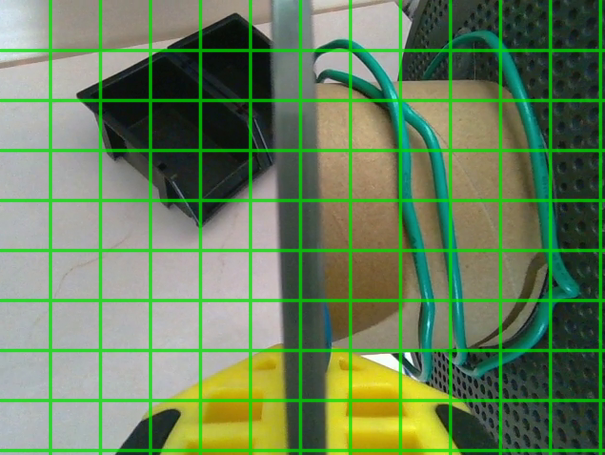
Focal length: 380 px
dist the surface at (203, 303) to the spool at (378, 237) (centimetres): 34
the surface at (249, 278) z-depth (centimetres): 42
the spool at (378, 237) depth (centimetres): 10
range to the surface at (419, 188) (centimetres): 10
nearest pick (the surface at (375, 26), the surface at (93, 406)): surface at (93, 406)
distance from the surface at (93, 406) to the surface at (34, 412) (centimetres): 5
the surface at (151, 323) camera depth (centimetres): 38
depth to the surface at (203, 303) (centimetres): 40
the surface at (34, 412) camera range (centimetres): 32
